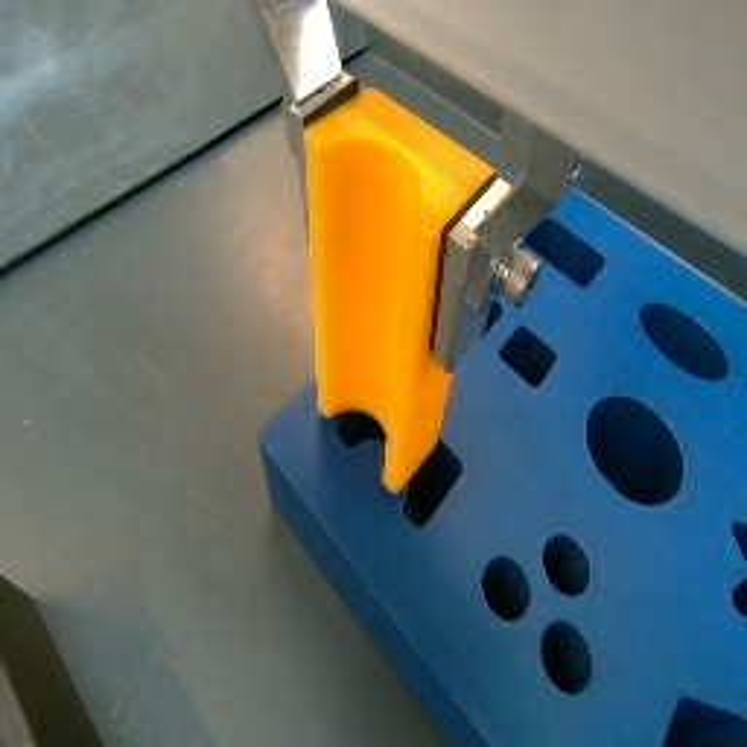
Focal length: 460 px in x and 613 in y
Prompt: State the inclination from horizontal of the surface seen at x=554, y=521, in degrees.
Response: 1

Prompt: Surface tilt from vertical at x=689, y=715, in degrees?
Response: 4

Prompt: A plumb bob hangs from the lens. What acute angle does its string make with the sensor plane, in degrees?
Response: 53

